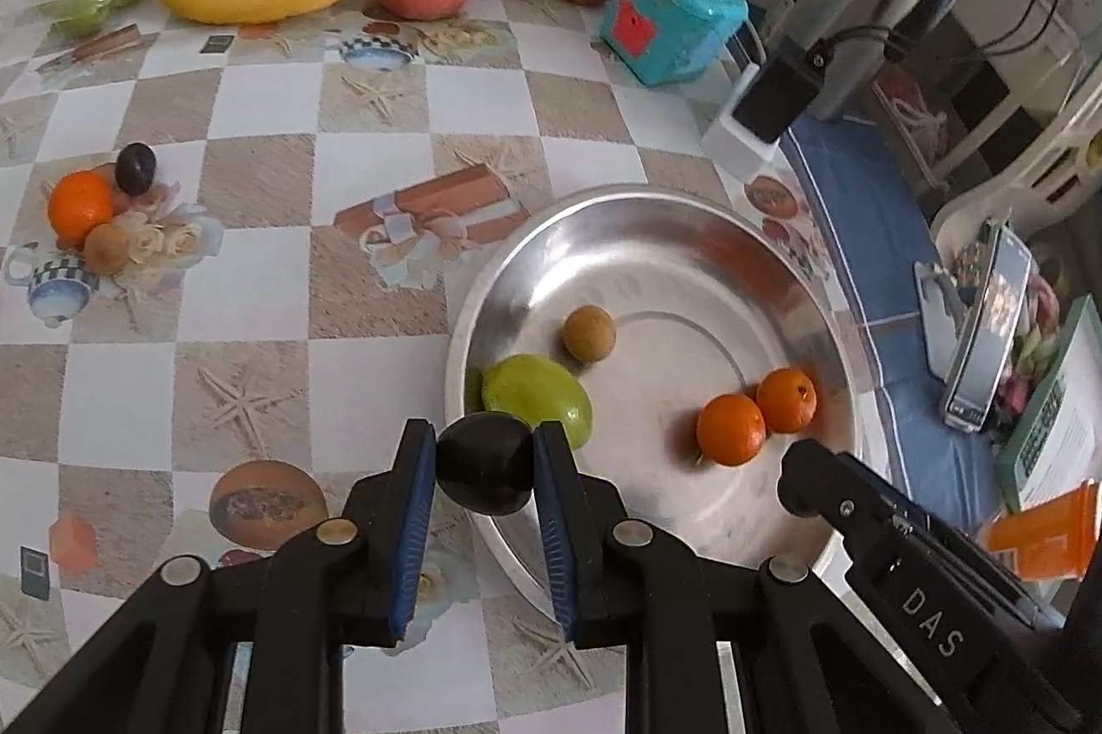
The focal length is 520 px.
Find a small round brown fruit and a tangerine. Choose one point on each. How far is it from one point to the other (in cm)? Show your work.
Small round brown fruit: pixel (587, 330), depth ≈ 23.8 cm
Tangerine: pixel (732, 428), depth ≈ 22.1 cm
Gap across the image ≈ 8.5 cm
Depth gap = 23.8 - 22.1 = 1.7 cm
Total distance = √(gap across the image² + depth gap²) = √(8.5² + 1.7²) = 8.7 cm
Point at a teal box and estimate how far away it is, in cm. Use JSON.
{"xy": [671, 11], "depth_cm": 29.3}
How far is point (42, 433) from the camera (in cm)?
18.3
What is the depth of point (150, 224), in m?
0.240
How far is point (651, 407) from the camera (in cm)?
25.0
